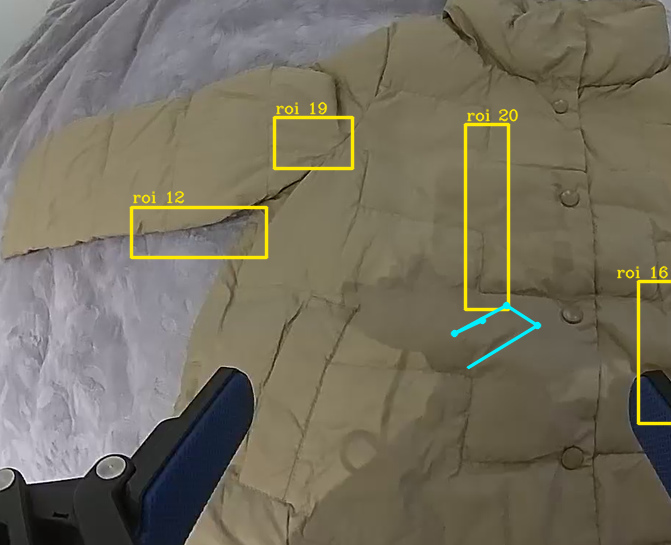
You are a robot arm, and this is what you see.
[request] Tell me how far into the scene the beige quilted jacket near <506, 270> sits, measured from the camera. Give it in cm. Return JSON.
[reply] {"result_cm": 30.2}
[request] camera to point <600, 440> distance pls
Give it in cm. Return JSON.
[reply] {"result_cm": 24.1}
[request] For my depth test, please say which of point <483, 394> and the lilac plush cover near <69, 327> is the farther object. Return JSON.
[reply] {"result": "lilac plush cover near <69, 327>"}
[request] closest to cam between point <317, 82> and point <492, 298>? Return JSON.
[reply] {"result": "point <492, 298>"}
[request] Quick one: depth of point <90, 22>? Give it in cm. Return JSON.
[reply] {"result_cm": 54.8}
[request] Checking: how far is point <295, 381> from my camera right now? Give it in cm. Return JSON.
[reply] {"result_cm": 29.5}
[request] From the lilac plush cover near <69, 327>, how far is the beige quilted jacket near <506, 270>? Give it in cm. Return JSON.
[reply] {"result_cm": 38.9}
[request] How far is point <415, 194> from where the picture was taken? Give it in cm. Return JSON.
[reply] {"result_cm": 33.8}
